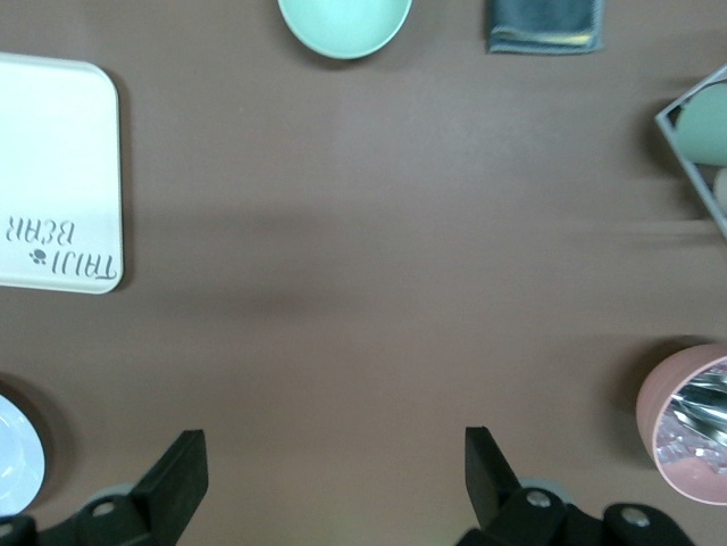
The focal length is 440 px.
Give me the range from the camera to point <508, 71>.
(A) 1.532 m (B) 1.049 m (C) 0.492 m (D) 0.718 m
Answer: (C)
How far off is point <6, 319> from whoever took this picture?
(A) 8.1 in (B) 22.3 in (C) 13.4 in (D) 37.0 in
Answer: (B)
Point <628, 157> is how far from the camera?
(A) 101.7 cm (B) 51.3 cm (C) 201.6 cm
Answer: (B)
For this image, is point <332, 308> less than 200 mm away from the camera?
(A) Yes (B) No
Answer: (B)
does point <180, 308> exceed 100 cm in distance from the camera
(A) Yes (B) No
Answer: (B)
